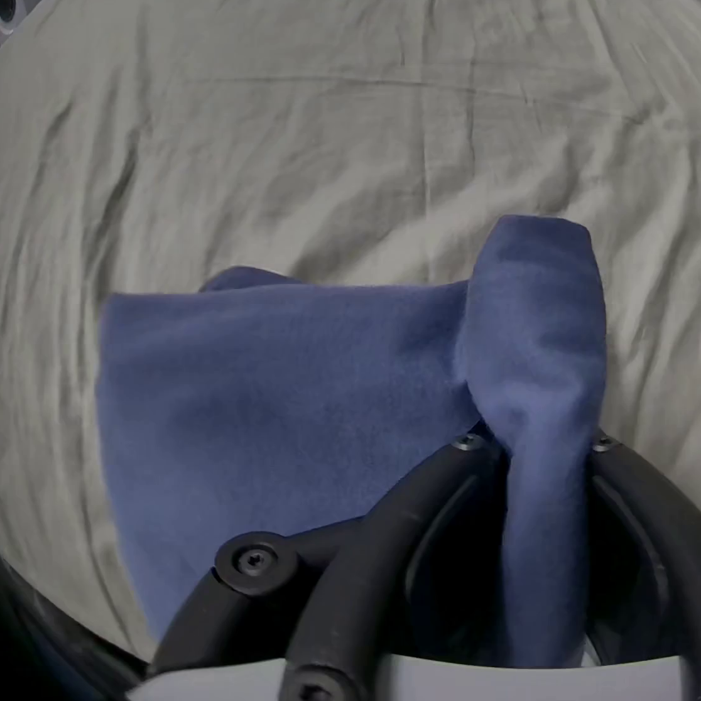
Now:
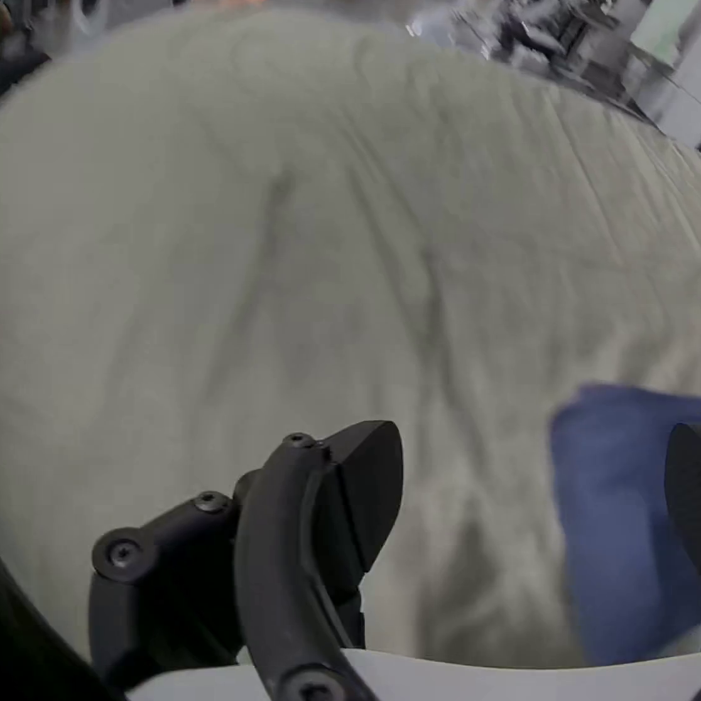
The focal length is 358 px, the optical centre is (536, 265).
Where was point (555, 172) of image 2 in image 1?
out of view
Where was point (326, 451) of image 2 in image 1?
on the gripper
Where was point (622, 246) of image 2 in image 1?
[432, 52]
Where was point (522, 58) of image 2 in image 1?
out of view
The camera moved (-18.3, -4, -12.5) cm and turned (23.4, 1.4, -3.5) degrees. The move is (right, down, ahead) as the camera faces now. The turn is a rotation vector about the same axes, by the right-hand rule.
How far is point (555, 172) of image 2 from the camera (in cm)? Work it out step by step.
In image 1: out of view, so can't triangulate
Estimated depth ≈ 47.6 cm
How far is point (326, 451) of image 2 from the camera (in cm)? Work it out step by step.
In image 1: it moves with the camera, so can't triangulate
Estimated depth ≈ 6.9 cm
